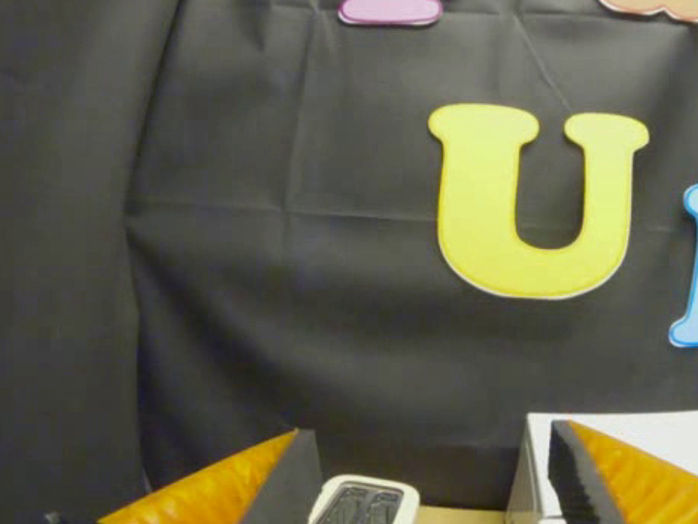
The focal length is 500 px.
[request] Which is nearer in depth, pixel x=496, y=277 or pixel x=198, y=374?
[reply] pixel x=496, y=277
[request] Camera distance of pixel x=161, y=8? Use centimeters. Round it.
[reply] 75 centimeters
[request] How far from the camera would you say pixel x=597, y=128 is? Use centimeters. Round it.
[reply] 66 centimeters
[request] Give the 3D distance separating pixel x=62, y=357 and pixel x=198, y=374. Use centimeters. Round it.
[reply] 25 centimeters
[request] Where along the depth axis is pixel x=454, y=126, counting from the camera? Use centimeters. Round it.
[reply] 71 centimeters
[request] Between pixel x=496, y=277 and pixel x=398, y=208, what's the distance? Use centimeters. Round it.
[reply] 19 centimeters
